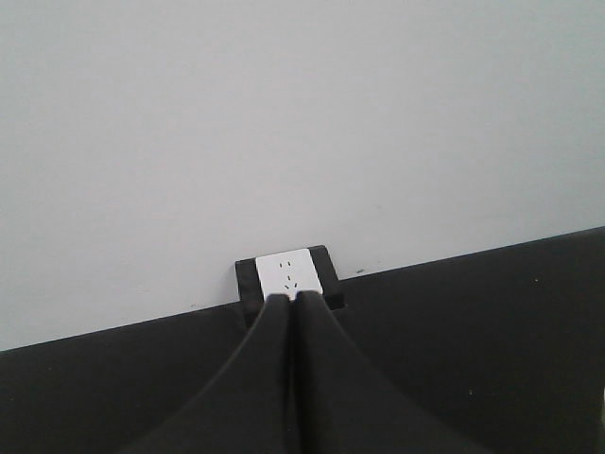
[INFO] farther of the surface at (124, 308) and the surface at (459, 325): surface at (124, 308)
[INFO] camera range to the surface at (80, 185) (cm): 64.9
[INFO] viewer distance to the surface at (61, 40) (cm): 58.8
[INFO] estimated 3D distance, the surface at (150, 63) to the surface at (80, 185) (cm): 19.4
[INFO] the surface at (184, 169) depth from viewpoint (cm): 67.3
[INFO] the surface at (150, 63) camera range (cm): 62.0
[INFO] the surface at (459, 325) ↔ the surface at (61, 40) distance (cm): 62.2
